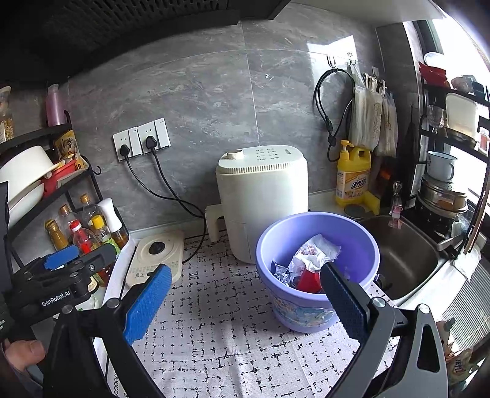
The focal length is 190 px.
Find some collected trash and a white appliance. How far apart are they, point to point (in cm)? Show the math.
Collected trash: pixel (302, 275), depth ~ 28.9 cm
White appliance: pixel (262, 183), depth ~ 35.1 cm
Gap across the image ~ 17.0 cm
Depth gap = 35.1 - 28.9 = 6.2 cm
Distance = sqrt(gap across the image**2 + depth gap**2) = sqrt(17.0**2 + 6.2**2) = 18.1 cm
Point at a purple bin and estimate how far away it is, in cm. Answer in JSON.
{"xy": [307, 313], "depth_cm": 22.8}
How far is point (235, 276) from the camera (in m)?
0.444
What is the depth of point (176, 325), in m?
0.331
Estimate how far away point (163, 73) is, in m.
0.390
